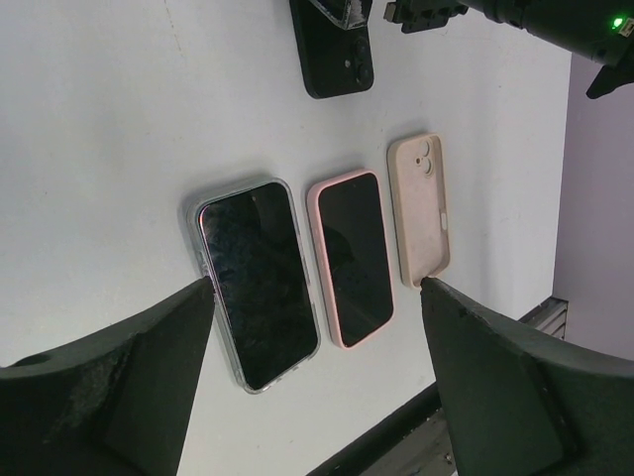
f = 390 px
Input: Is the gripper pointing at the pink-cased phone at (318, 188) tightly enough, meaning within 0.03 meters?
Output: nope
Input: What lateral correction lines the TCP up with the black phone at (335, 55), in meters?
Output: Maybe 0.014 meters right.
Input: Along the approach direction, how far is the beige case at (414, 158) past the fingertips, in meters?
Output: 0.224 meters in the pointing direction.
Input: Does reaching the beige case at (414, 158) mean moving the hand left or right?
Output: Right for the beige case at (414, 158).
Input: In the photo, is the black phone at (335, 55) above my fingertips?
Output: Yep.
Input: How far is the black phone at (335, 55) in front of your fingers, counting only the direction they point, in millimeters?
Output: Around 214 millimeters forward.
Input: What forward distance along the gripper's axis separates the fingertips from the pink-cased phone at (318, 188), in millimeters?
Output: 138 millimeters from the fingertips.
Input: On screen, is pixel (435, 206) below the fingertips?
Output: Nope.
